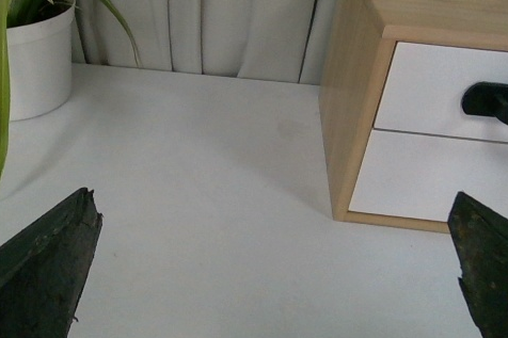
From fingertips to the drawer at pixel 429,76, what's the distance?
28.9 cm
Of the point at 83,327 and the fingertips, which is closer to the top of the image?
the fingertips
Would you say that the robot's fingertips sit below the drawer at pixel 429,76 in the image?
yes
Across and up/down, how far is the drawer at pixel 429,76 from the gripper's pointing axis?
right: 15.1 cm, then down: 6.9 cm
